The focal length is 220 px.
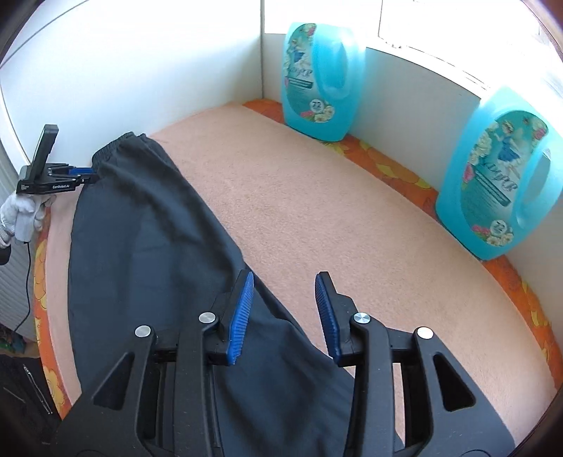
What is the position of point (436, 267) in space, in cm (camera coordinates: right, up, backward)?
(19.4, -5.6, -21.5)

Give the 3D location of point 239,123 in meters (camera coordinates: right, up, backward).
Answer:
(-0.087, 0.207, -0.411)

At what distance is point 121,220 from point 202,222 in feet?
0.429

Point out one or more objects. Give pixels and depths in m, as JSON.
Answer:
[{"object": "bottles", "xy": [322, 81], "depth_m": 0.309}, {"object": "black pants", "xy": [147, 246], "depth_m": 0.215}]

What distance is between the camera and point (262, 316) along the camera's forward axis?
0.181 m

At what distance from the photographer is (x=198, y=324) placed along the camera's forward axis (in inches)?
2.68

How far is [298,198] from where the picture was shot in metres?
0.277

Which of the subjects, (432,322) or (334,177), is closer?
(432,322)

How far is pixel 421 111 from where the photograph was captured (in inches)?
9.89

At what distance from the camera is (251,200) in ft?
0.895

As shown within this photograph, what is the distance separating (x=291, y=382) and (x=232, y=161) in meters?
0.306

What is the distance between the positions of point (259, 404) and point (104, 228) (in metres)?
0.289

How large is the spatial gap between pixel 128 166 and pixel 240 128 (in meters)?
0.232

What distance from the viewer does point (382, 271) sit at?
21.4cm

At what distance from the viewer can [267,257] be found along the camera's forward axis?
0.222 m

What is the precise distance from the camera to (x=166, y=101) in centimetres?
40.1

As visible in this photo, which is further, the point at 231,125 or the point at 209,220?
the point at 231,125

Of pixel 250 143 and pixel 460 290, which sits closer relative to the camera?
pixel 460 290
